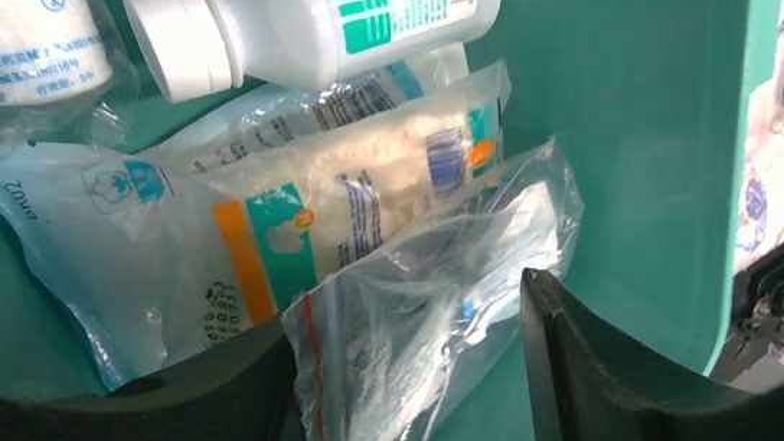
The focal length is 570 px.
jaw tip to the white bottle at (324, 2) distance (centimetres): 7.7
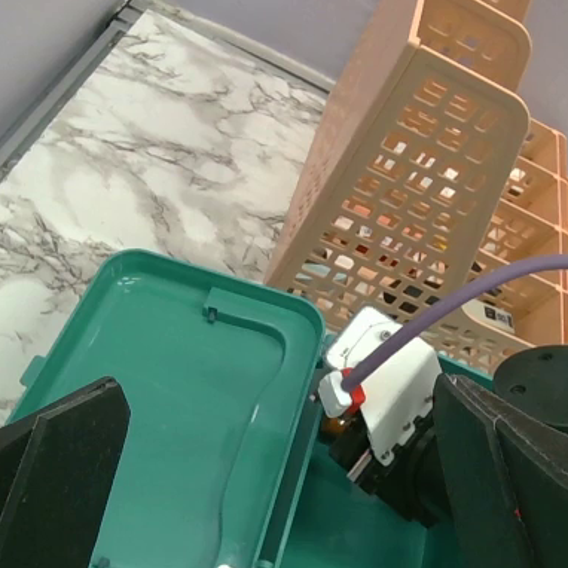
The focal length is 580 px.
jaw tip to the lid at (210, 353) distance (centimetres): 24.5
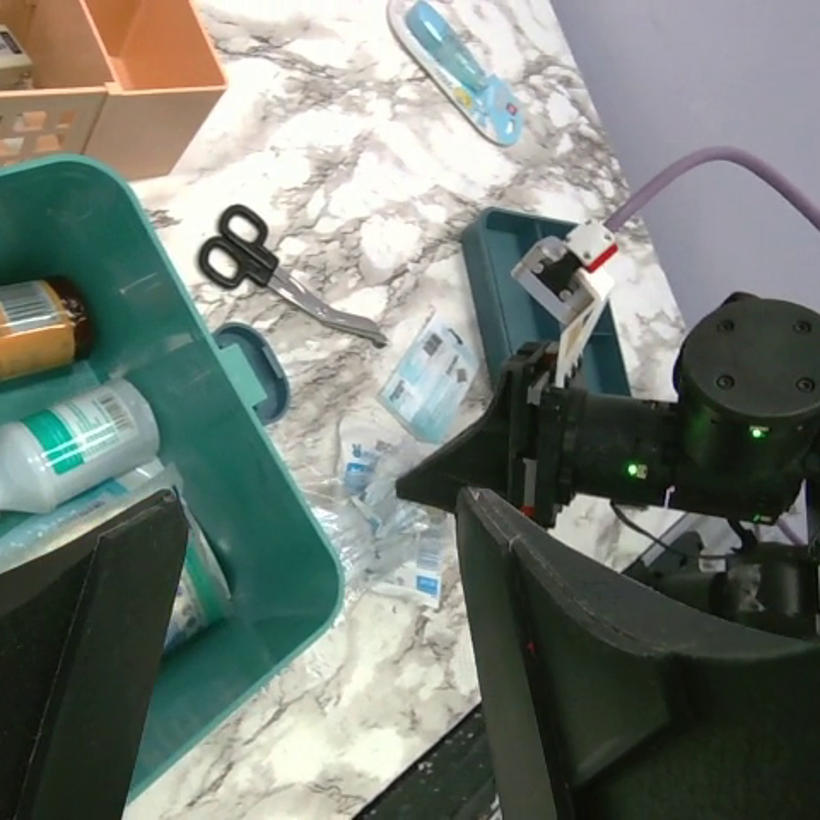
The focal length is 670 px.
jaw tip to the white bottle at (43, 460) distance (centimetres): 19.8
